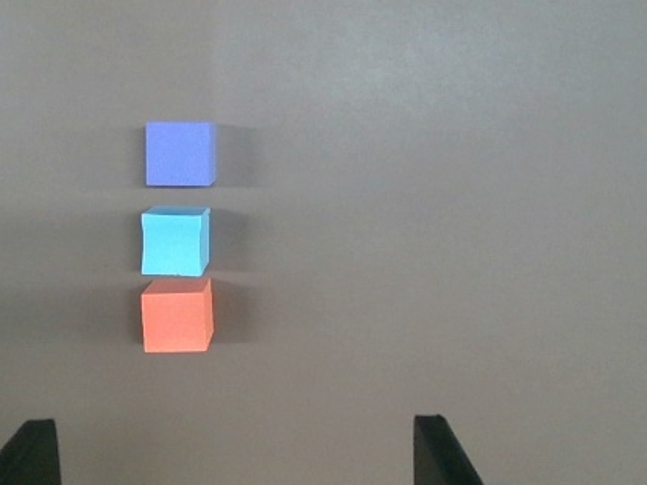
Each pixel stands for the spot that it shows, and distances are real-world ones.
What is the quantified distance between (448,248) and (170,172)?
299 millimetres

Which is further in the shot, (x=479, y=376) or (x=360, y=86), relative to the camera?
(x=479, y=376)

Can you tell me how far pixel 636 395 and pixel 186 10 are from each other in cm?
63.4

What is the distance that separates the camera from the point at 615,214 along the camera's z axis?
653 mm

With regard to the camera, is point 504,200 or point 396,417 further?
point 396,417

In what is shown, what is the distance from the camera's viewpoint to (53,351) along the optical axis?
65.1 cm

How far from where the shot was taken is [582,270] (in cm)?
66.3

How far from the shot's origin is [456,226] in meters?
0.647

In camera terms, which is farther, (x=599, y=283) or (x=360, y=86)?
(x=599, y=283)

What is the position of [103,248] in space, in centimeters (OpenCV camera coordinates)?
(-23.6, 0.7, 63.2)

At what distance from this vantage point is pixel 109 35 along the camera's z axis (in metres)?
0.589

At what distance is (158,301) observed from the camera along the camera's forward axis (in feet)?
1.915

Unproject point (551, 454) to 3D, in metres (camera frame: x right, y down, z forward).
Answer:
(0.252, 0.235, 0.703)

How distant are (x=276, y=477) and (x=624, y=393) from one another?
395mm

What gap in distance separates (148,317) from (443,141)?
0.347 metres

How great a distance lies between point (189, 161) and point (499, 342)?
383mm

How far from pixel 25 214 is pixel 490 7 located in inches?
20.76

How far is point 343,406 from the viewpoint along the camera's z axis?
680 millimetres

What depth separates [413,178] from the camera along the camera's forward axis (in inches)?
24.98

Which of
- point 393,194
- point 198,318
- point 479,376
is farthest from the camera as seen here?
point 479,376

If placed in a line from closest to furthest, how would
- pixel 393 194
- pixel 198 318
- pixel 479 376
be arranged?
pixel 198 318 < pixel 393 194 < pixel 479 376

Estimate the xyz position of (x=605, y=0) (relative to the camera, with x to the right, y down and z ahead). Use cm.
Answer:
(28.2, -24.2, 60.9)

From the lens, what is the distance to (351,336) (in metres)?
0.665
